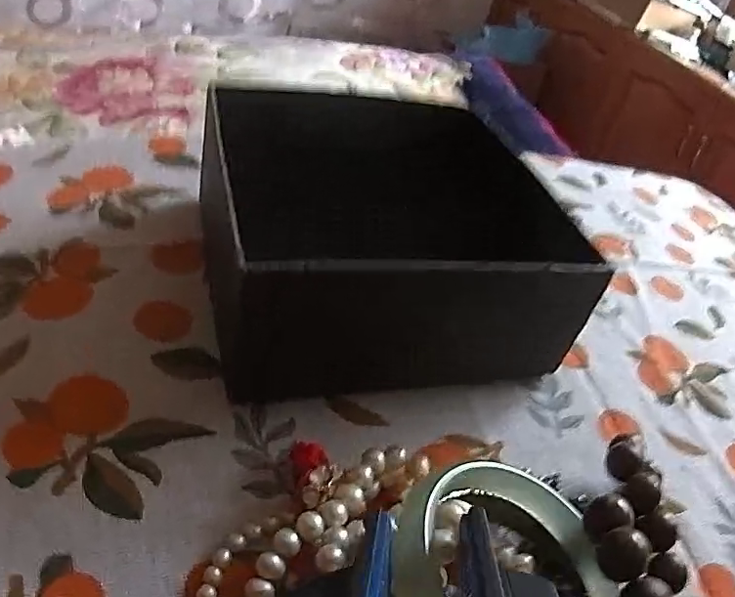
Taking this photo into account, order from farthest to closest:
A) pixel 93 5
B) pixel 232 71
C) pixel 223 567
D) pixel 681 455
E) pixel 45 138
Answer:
pixel 93 5
pixel 232 71
pixel 45 138
pixel 681 455
pixel 223 567

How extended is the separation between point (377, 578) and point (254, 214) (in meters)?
0.199

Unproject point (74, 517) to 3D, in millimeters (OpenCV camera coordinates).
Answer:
(-84, 58, 147)

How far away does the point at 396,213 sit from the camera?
270 millimetres

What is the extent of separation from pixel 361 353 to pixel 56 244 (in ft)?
0.471

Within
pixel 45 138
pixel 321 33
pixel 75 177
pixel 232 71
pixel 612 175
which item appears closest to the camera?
pixel 75 177

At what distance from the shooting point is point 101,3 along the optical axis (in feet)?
5.557

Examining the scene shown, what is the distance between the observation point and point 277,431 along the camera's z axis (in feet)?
0.609

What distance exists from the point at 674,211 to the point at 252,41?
1.130 m

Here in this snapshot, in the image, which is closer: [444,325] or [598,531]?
[598,531]

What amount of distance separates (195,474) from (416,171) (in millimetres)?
181

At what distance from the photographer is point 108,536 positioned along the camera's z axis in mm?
145

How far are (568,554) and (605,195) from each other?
294 mm

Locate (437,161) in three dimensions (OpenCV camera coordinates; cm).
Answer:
(3.3, -6.7, 28.7)

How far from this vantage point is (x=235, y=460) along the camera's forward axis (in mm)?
174

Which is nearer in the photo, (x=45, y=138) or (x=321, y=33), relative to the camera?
(x=45, y=138)

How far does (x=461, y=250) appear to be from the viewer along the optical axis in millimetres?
261

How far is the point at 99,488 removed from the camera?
156 mm

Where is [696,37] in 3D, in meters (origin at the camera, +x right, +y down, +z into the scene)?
(1.003, -0.867, 1.573)

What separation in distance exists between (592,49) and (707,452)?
1.791 meters

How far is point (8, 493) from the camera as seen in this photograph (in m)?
0.146

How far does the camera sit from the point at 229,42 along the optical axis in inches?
48.81

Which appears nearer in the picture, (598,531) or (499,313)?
(598,531)
